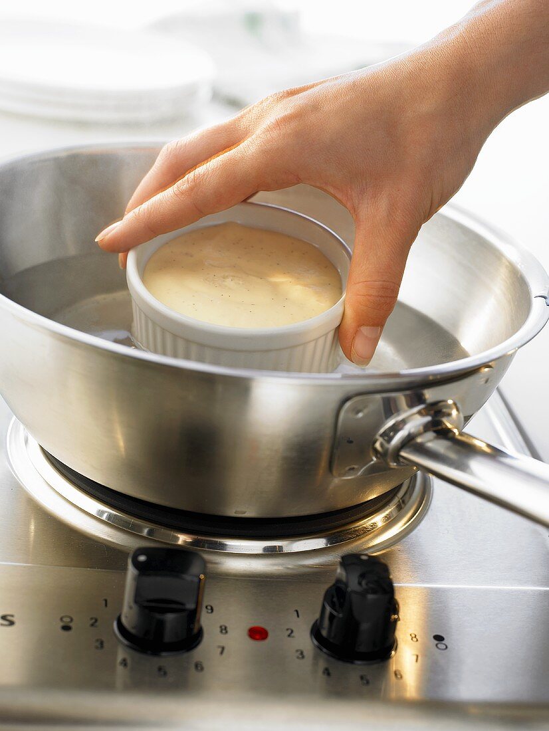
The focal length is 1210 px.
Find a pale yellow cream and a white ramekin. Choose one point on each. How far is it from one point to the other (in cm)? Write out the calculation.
Pale yellow cream: at (242, 277), depth ≈ 53.6 cm
White ramekin: at (242, 341), depth ≈ 48.1 cm
Offset in the image plane ≈ 2.9 cm
Depth offset = 53.6 - 48.1 = 5.5 cm
Straight-line distance = sqrt(offset in the image plane^2 + depth offset^2) = sqrt(2.9^2 + 5.5^2) = 6.2 cm
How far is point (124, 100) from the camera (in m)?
0.76
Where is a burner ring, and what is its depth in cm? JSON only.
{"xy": [200, 527], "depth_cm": 48.2}
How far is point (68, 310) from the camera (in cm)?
59.0
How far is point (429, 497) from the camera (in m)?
0.53
